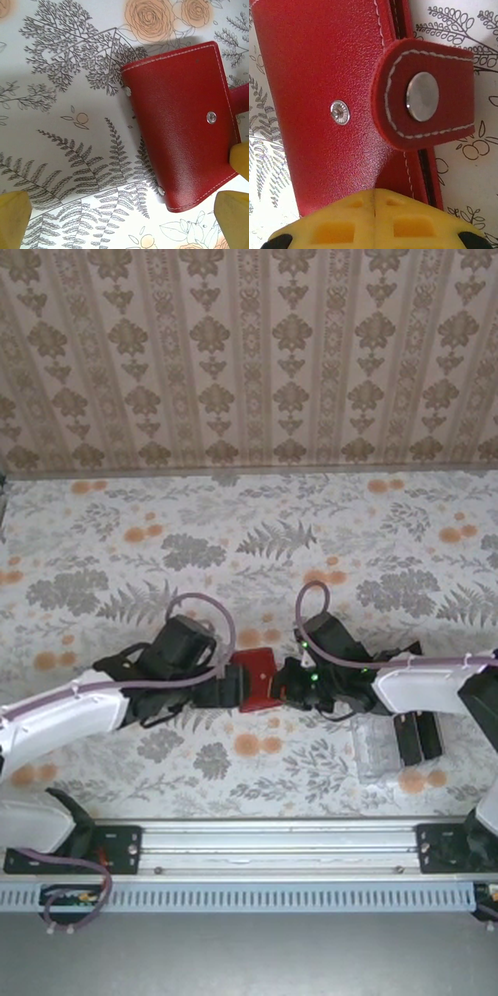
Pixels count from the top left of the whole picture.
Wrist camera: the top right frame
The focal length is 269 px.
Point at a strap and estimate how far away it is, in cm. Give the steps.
Pixel: (424, 97)
Edge pixels: (422, 41), (422, 147)
Size in pixels = 147 - 41 = 106 px
Physical size ≈ 2.3 cm
Depth = focal length · physical size / size in pixels = 269 · 2.3 / 106 = 5.8 cm
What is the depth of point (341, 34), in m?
0.087
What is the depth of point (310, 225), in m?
0.068
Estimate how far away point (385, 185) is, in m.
0.090
